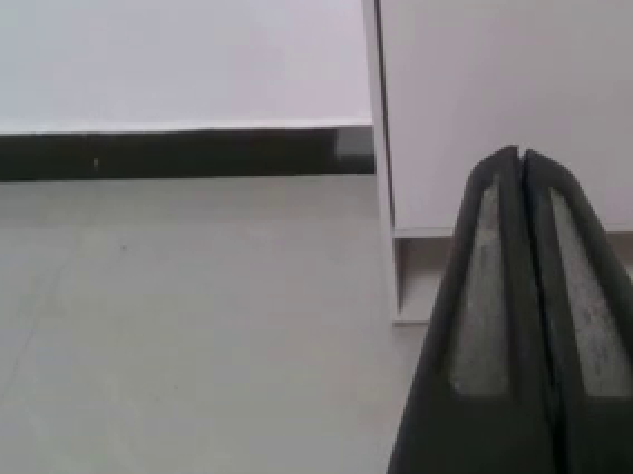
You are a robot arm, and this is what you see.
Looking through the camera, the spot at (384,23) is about 0.564 m away.
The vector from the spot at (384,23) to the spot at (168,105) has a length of 0.495 m.
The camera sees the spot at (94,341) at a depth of 0.875 m.
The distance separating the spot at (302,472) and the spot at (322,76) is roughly 0.486 m.
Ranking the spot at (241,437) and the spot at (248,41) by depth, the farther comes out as the spot at (248,41).
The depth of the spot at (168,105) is 0.996 m.
